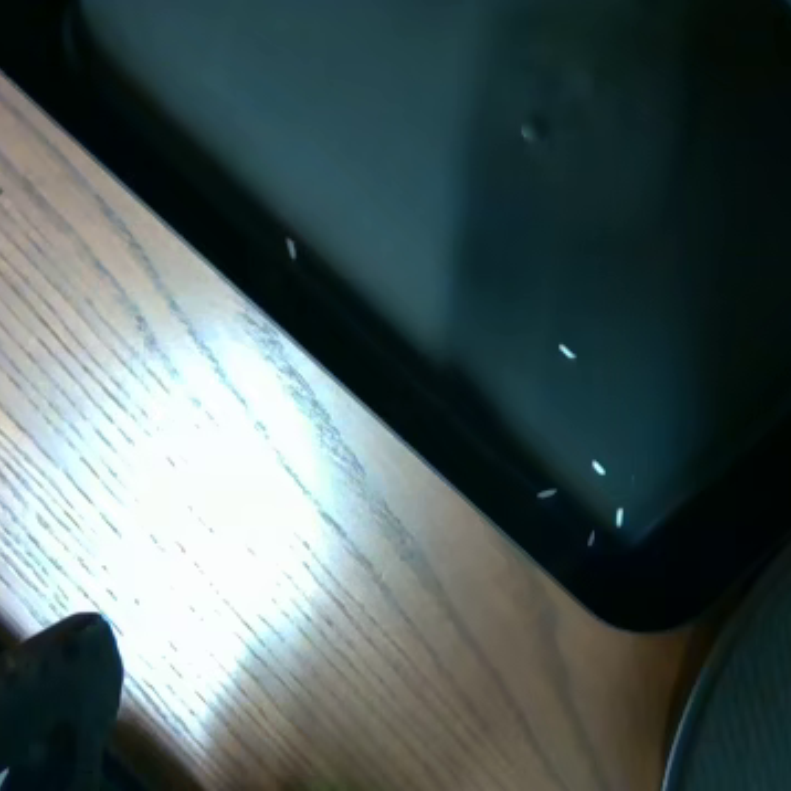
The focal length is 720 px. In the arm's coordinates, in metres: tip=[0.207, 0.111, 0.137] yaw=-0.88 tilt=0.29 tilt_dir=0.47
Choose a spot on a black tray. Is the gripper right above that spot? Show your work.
Black tray: pixel (770, 202)
Going straight down, the gripper lands at: (428, 425)
Error right in the picture: about 0.110 m
Error up in the picture: about 0.073 m
Picture right, in the arm's axes = (cos(yaw), sin(yaw)) = (cos(-0.88), sin(-0.88)) = (0.637, -0.771)
Picture up, in the arm's axes = (-sin(yaw), cos(yaw)) = (0.771, 0.637)
Move = error right * picture right + error up * picture up = 0.110 * (0.637, -0.771) + 0.073 * (0.771, 0.637) = (0.126, -0.038) m
Target = tip + move = (0.207, 0.111) + (0.126, -0.038) = (0.333, 0.073) m
Distance to move = sqrt(0.126^2 + (-0.038)^2) = 0.132 m
Lined up (within 0.02 m)? 0.132 >= 0.02, so no
